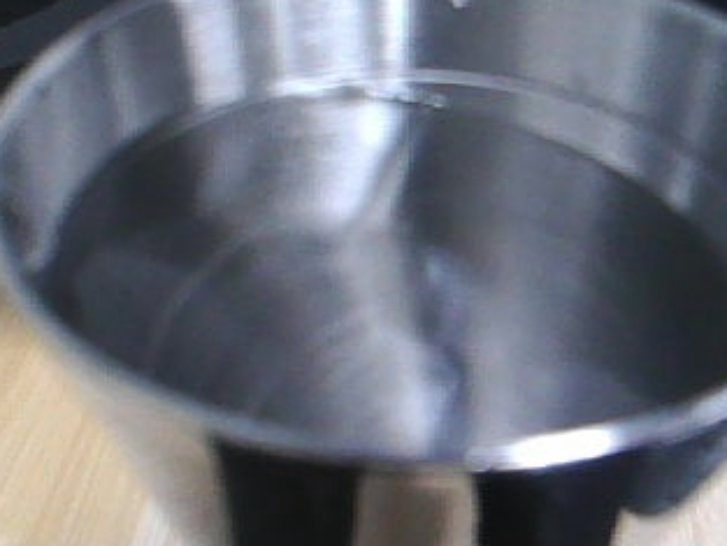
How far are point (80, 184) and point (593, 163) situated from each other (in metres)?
0.04

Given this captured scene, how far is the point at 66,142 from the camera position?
0.08 m

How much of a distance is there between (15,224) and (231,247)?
0.088 ft

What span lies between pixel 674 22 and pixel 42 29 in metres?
0.15

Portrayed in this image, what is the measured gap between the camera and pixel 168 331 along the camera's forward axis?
94mm

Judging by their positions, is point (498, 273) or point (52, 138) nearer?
point (52, 138)

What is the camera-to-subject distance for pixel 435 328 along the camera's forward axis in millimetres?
104

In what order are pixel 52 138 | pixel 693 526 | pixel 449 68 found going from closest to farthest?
pixel 52 138
pixel 449 68
pixel 693 526

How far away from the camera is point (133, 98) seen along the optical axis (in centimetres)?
9.1

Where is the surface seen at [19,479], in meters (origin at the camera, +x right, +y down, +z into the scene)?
(-0.064, 0.038, 0.215)

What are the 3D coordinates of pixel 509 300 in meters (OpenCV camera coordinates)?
(0.013, 0.003, 0.104)

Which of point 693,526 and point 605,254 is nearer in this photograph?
point 605,254

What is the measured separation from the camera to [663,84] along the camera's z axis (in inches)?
3.75

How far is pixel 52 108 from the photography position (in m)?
0.08

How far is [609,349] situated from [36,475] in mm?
147

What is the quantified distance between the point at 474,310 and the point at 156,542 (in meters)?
0.12

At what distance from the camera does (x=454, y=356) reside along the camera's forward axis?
104 mm

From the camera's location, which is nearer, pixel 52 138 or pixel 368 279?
pixel 52 138

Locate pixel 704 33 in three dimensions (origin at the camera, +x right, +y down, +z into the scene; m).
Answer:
(0.028, -0.019, 0.092)

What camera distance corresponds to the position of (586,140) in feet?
0.33

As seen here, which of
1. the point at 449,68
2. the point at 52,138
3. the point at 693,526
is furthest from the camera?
the point at 693,526

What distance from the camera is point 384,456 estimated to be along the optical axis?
0.180ft
